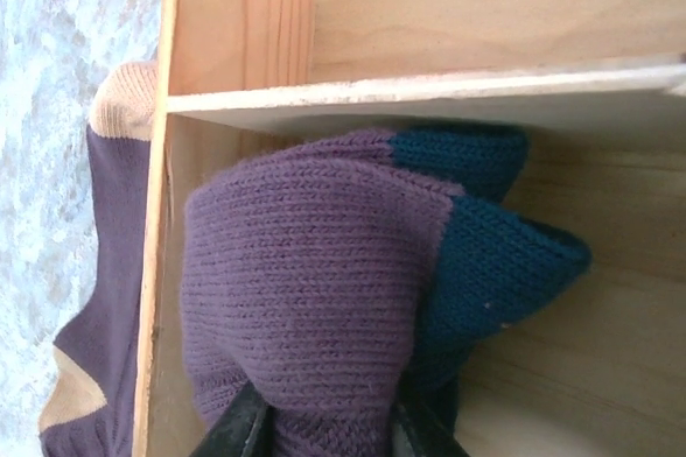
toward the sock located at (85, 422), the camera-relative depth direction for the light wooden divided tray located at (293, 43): farther
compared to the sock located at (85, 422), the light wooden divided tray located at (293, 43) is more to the right in this shot.
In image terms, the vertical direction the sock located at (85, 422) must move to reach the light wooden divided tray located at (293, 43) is up.
